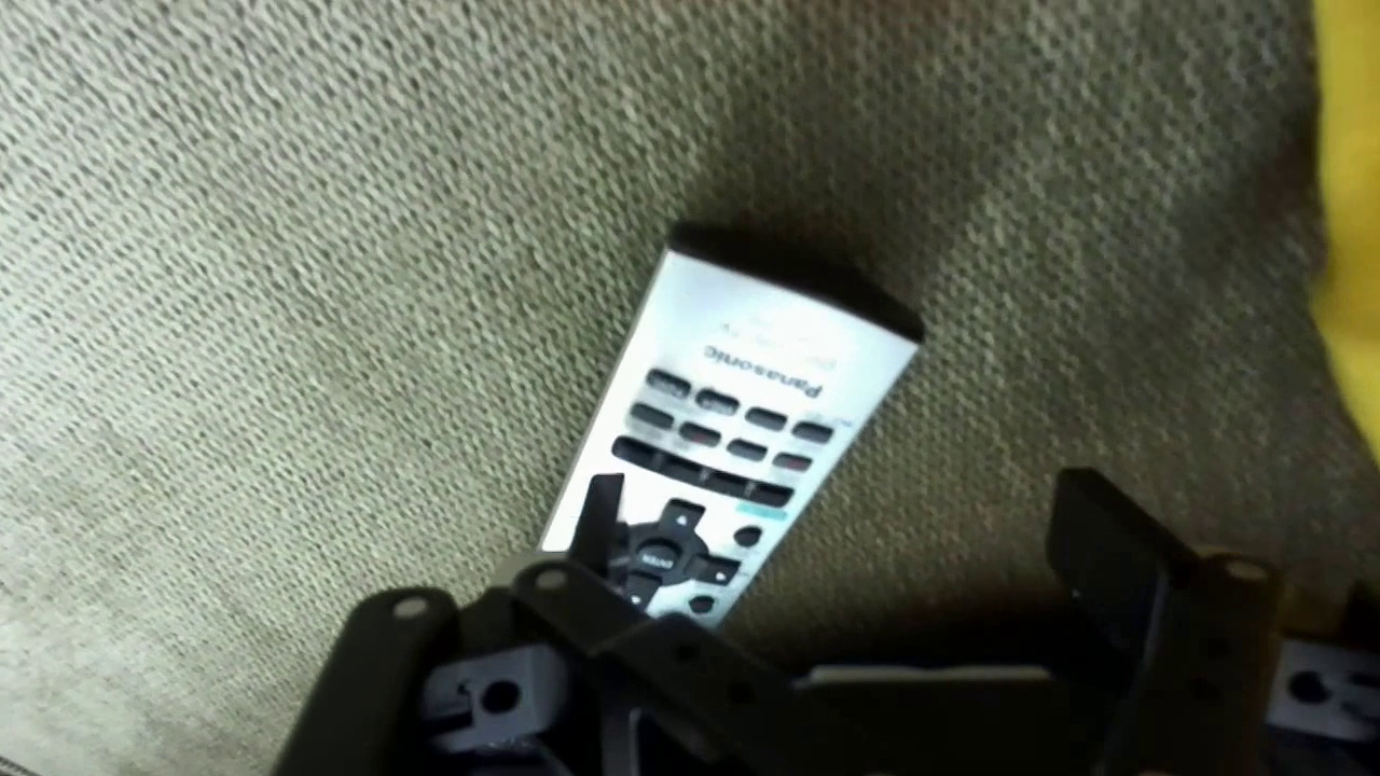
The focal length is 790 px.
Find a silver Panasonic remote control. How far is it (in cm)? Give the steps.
Location: (769, 348)
Opposite edges: (609, 381), (827, 474)
Span in pixels = sqrt((827 - 609)^2 + (474 - 381)^2) = 237 px
Physical span ≈ 5.0 cm
Depth = focal length * physical span / span in pixels = 790 * 5.0 / 237 = 16.7 cm
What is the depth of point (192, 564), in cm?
21.6
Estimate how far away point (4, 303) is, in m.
0.172
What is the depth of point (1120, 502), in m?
0.140
